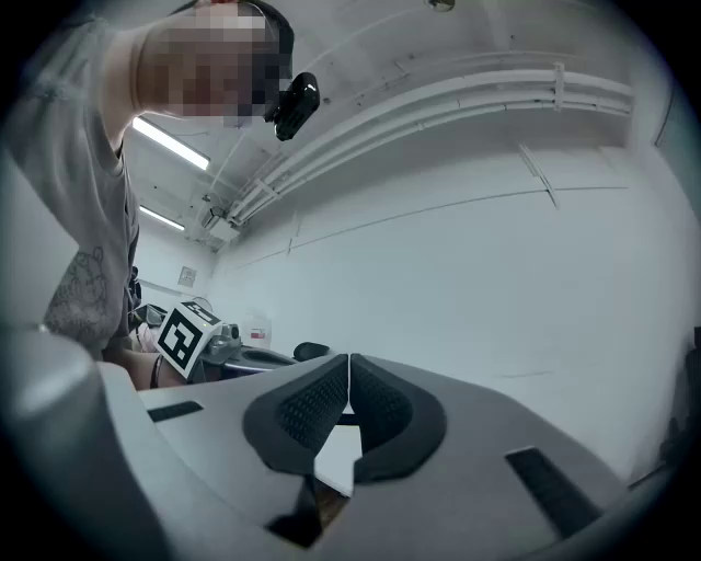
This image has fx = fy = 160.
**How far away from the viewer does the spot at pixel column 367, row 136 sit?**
Close to 1.10 metres.

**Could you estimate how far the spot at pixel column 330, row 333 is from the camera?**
Maybe 1.22 metres.

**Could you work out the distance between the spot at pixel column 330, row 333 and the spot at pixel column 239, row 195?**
Just about 2.85 metres.

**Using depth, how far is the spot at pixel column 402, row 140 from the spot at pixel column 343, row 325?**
Roughly 1.96 metres.

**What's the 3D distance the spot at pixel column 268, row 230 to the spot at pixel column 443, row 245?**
approx 2.51 metres

